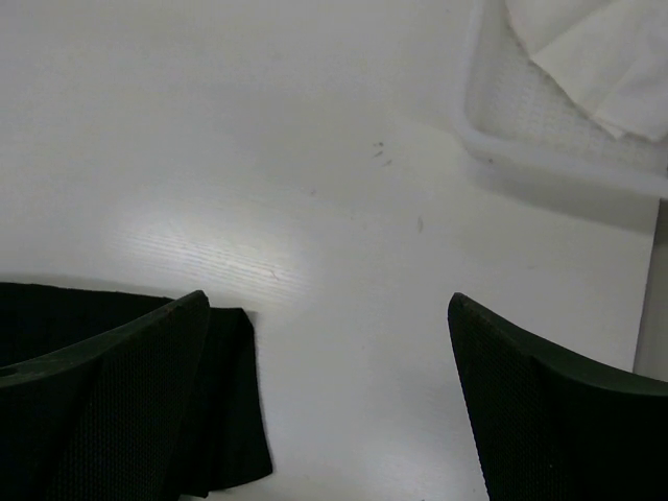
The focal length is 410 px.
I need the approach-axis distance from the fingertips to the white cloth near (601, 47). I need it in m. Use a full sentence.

The gripper's remaining advance to be level with the white cloth near (601, 47) is 0.341 m.

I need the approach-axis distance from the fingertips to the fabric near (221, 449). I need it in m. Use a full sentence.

The gripper's remaining advance to be level with the fabric near (221, 449) is 0.023 m.

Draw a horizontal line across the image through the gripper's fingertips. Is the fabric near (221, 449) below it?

Yes.

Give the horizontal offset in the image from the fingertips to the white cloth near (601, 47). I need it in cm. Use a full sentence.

To be in line with the white cloth near (601, 47), the fingertips should slide 26.6 cm right.

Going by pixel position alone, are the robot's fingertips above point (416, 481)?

Yes.

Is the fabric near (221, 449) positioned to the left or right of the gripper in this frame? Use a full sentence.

The lateral correction needed for the fabric near (221, 449) is to the left.

